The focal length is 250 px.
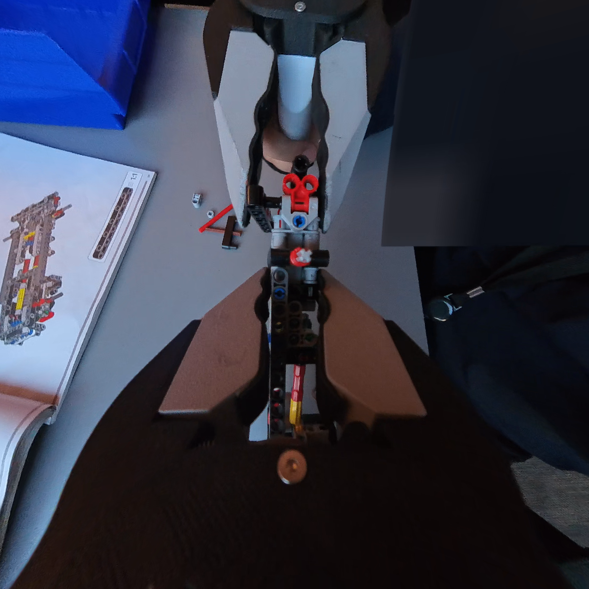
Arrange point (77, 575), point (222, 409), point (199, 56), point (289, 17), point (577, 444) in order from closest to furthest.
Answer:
1. point (77, 575)
2. point (222, 409)
3. point (289, 17)
4. point (577, 444)
5. point (199, 56)

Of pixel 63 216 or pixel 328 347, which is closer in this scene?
pixel 328 347

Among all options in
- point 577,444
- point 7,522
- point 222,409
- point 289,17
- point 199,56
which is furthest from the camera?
point 199,56

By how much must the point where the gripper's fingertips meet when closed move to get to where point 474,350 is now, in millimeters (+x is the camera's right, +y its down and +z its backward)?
(197, 76, -118)

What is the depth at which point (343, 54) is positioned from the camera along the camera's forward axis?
12.8 cm

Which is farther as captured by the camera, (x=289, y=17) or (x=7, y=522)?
(x=7, y=522)

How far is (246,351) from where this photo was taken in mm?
81

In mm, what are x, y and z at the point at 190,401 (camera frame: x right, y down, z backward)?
(-28, 29, -66)

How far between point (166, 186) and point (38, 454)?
0.938 ft

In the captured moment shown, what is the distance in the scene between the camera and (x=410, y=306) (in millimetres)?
272

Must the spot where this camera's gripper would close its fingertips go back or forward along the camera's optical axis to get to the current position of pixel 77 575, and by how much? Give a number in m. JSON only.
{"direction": "back", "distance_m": 0.115}

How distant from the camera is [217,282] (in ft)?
0.87

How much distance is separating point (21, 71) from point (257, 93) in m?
0.28

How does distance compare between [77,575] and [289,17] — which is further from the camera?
[289,17]

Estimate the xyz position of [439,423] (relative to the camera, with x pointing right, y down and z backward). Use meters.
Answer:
(0.036, 0.032, -0.061)

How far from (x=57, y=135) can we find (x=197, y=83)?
178 millimetres

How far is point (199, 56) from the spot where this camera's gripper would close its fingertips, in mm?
372

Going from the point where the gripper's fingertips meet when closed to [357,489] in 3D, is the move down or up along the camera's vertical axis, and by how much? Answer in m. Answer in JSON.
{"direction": "down", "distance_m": 0.052}

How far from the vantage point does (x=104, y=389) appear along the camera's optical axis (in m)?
0.23

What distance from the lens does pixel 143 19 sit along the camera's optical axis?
0.976ft

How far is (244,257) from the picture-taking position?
27.3cm

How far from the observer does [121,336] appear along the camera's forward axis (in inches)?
9.71

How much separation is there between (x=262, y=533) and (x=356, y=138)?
5.84 inches

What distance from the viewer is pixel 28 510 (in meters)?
0.21

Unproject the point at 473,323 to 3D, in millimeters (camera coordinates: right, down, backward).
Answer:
(193, 31, -266)

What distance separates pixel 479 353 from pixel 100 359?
1.276ft

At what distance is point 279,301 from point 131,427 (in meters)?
0.07
